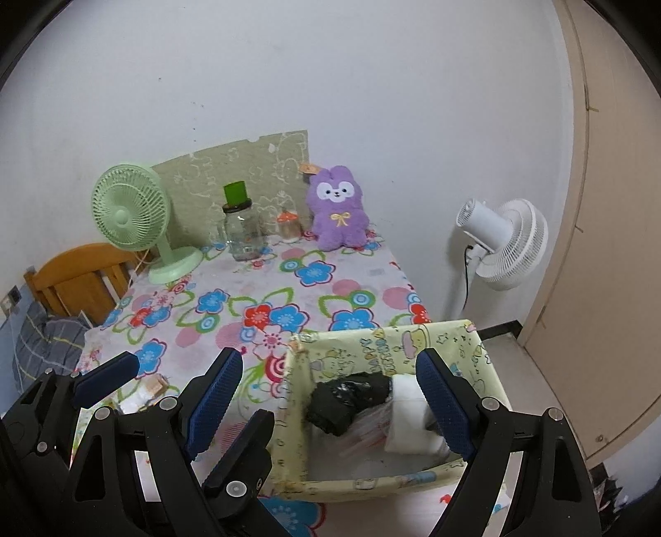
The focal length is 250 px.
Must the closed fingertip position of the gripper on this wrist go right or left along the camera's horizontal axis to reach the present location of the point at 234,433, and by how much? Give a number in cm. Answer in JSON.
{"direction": "left", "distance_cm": 11.4}

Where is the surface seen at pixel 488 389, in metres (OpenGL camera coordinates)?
(0.146, -0.097, -0.185)

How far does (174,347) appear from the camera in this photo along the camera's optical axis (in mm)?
375

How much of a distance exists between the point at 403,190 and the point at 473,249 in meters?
0.26

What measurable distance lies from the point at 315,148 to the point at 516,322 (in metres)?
1.30

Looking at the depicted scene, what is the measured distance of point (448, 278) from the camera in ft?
2.88

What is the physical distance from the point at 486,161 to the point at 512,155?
0.413 ft

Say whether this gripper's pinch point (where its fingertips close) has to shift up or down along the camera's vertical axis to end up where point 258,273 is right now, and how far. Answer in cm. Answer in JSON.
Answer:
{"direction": "up", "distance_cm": 5.9}

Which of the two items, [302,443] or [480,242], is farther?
[480,242]

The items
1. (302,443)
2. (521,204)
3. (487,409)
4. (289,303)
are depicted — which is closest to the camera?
(487,409)

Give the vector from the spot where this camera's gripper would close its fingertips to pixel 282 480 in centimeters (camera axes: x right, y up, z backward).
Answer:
(-3.3, -9.9, -0.5)

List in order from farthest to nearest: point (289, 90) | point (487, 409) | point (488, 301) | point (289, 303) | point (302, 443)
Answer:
point (488, 301)
point (289, 90)
point (289, 303)
point (302, 443)
point (487, 409)

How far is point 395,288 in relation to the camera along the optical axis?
1.503 feet

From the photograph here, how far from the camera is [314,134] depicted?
0.57 m

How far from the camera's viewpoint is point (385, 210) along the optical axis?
0.71 m

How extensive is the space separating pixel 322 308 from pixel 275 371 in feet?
0.47

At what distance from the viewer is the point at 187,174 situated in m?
0.58

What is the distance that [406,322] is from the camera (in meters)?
0.39

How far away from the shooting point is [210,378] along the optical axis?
8.6 centimetres

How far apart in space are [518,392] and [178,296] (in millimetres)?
1392

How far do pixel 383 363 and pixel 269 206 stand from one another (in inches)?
21.76

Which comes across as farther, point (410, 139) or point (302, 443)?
point (410, 139)

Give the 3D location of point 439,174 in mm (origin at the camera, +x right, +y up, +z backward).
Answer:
(331, 325, -656)

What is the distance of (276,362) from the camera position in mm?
345

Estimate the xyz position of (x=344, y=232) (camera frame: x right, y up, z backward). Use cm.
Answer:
(3.7, 11.6, -57.6)

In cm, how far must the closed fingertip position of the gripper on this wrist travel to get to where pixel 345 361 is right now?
14.4
